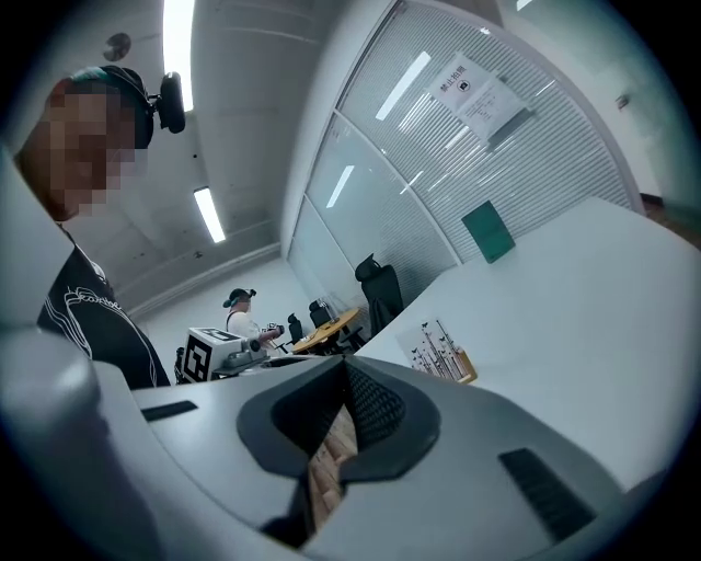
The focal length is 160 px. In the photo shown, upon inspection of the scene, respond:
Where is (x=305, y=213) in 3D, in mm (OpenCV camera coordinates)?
(-669, -968, 2381)

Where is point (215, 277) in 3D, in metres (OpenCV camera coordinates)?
(-3.322, 0.026, 3.458)

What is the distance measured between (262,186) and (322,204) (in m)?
2.005

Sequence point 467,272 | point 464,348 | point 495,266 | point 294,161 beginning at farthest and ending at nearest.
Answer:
point 294,161, point 467,272, point 495,266, point 464,348

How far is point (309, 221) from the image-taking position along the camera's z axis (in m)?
2.376

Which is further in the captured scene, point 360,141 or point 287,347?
point 287,347

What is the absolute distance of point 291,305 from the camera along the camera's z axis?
3.877m

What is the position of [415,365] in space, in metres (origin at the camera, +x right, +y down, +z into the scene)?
(0.123, 0.164, 0.272)

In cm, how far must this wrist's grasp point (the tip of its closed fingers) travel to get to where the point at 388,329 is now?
71.9

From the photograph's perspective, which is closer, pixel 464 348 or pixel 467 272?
pixel 464 348

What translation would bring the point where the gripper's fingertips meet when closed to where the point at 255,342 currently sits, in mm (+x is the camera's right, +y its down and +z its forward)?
(-131, 44, 110)

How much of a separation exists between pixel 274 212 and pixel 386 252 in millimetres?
2976

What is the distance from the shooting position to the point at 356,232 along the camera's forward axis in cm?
173.1

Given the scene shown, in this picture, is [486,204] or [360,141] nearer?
[486,204]

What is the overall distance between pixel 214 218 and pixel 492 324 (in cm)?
315.8

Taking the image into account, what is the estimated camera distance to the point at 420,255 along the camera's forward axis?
4.095 ft

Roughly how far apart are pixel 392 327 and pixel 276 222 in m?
3.644

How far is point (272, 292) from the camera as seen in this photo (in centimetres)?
382.9

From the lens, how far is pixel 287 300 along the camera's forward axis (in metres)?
3.875

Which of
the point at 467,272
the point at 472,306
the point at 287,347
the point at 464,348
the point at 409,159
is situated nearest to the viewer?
the point at 464,348

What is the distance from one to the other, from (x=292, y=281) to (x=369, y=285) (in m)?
3.033

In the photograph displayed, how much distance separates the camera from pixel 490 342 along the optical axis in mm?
287

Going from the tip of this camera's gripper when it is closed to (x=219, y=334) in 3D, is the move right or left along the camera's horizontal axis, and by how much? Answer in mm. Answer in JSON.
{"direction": "left", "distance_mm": 181}

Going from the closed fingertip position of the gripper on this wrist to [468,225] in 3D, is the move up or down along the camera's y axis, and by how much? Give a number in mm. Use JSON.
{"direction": "up", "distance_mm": 296}

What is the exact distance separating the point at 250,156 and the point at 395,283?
3.119 m

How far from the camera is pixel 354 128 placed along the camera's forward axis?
3.650ft

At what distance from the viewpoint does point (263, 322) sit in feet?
11.614
